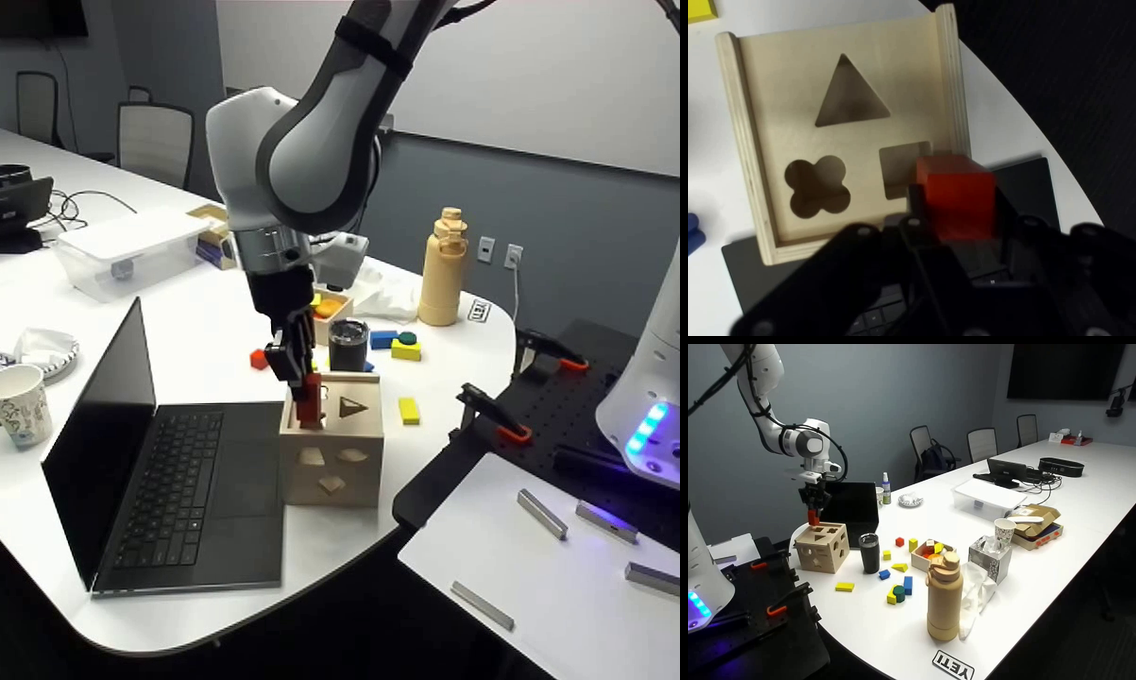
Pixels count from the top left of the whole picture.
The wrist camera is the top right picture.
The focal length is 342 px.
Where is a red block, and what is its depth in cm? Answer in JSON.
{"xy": [958, 198], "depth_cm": 14.5}
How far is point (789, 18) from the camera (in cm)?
32.0
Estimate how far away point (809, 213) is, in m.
0.222
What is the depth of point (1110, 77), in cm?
124.4
